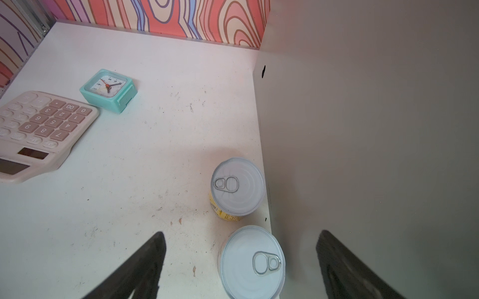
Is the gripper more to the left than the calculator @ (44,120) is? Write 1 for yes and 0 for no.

0

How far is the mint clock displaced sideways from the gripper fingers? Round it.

Roughly 23 cm to the left.

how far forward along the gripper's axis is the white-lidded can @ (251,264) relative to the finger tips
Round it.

Approximately 5 cm.

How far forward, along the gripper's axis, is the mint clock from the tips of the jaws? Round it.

Approximately 25 cm.

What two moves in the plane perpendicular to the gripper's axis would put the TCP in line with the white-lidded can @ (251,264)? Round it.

You'd move 1 cm to the right and 11 cm down.

